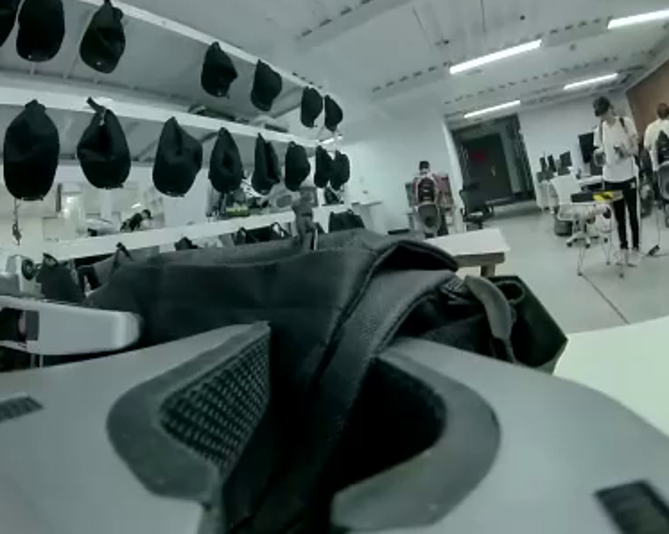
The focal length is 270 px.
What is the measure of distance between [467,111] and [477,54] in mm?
1356

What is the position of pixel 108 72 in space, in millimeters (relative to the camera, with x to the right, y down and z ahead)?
(-729, -577, 537)

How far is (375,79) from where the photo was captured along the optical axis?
11.234 ft

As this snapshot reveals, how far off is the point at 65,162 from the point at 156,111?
0.626m

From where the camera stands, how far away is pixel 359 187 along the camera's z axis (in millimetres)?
4949

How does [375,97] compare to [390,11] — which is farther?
[375,97]

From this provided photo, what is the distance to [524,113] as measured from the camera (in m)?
4.155

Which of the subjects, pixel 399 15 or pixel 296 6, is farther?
pixel 399 15

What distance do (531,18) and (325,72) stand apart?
286.4 cm

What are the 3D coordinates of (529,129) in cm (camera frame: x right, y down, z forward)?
(389.0, -239.3, 421.4)

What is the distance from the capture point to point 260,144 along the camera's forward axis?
1.099 m

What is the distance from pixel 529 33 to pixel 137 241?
15.667ft

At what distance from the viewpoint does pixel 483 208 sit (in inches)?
184.29

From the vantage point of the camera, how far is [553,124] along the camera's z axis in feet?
12.960

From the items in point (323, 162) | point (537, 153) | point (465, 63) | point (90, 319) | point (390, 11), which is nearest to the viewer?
point (90, 319)

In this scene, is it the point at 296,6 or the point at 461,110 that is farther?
the point at 461,110

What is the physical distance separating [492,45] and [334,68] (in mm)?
2354

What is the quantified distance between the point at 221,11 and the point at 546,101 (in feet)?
18.852

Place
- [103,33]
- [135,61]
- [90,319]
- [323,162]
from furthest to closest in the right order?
[323,162] > [135,61] > [103,33] > [90,319]

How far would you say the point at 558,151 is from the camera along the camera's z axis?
410.2 centimetres

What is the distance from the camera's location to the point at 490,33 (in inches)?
94.22

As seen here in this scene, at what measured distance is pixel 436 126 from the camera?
4202 mm

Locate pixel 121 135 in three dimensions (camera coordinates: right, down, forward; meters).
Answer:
(-0.618, -0.346, 0.574)
